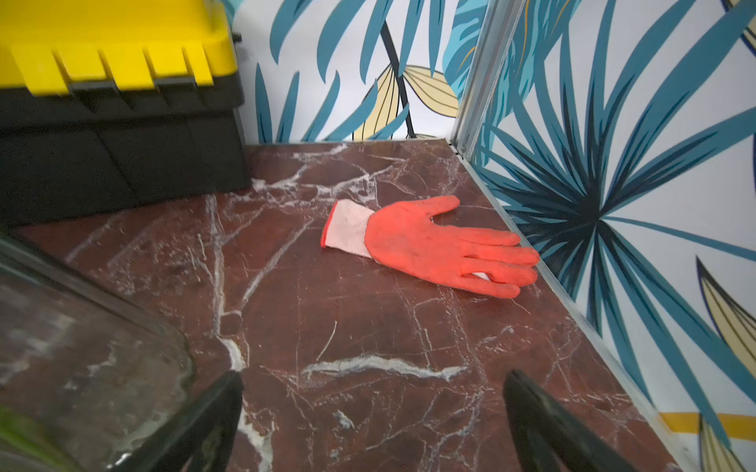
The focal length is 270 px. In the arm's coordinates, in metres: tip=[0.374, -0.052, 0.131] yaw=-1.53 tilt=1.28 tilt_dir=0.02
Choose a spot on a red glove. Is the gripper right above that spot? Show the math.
Red glove: at (434, 245)
Going straight down, the gripper lands at: (359, 453)
Gap right in the image ≈ 0.074 m
Gap up in the image ≈ 0.168 m
Image right, in the arm's axes = (cos(yaw), sin(yaw)) = (cos(-1.53), sin(-1.53)) = (0.041, -0.999)
Image up, in the arm's axes = (-sin(yaw), cos(yaw)) = (0.999, 0.041)
Move = gap right * image right + gap up * image up = 0.074 * (0.041, -0.999) + 0.168 * (0.999, 0.041) = (0.171, -0.067) m
New position = tip + move = (0.374, -0.052) + (0.171, -0.067) = (0.545, -0.119) m
Distance to move = sqrt(0.171^2 + (-0.067)^2) = 0.184 m
Lined up (within 0.02 m)? 0.184 >= 0.02, so no
